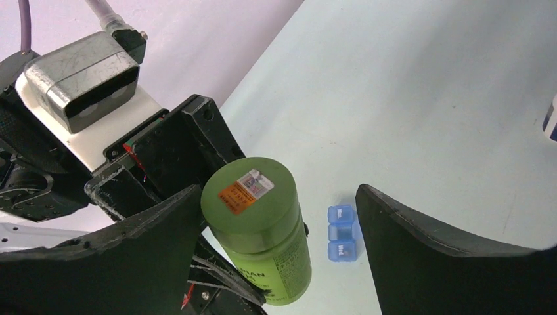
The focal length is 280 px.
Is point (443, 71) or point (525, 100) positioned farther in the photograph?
point (443, 71)

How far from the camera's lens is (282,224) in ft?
0.435

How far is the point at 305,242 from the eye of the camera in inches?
6.51

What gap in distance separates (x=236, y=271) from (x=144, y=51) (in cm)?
14.3

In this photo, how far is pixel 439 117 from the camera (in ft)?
1.520

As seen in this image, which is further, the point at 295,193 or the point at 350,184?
the point at 350,184

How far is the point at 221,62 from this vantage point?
2.535ft

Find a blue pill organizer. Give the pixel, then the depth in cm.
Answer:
[342, 233], 43.9 cm

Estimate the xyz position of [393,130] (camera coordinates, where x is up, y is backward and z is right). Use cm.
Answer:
(4.9, -49.5, 19.7)

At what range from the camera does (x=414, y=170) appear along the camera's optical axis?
446 mm

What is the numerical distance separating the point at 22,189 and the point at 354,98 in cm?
51.8

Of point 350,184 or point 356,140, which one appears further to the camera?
point 356,140

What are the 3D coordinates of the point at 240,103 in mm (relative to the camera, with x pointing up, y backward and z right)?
(146, -746, -108)

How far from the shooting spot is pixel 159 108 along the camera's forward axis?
19.1 centimetres

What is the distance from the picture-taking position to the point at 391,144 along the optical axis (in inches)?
19.12

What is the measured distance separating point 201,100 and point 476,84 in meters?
0.467

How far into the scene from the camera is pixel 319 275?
44.5 cm

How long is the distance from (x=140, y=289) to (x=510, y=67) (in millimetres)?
573

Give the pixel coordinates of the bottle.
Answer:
[260, 216]
